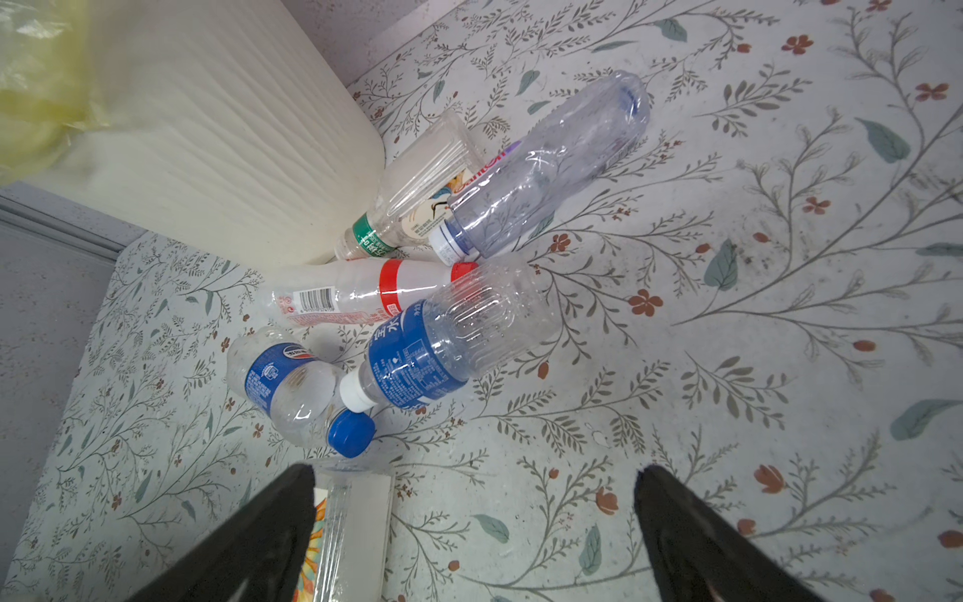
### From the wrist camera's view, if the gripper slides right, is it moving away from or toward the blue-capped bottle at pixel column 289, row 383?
away from

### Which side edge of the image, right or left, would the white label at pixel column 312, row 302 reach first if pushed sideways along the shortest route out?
left

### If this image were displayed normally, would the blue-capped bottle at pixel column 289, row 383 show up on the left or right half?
left

